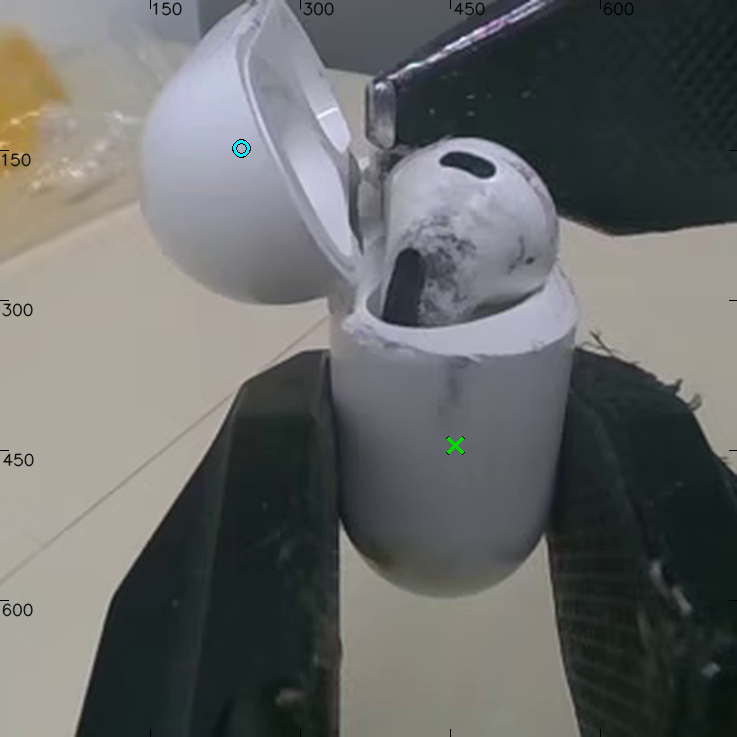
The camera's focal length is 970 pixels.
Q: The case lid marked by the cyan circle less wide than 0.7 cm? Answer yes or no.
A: no
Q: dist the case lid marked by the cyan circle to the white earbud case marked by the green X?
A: 2.7 cm
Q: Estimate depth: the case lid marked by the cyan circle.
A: 7.0 cm
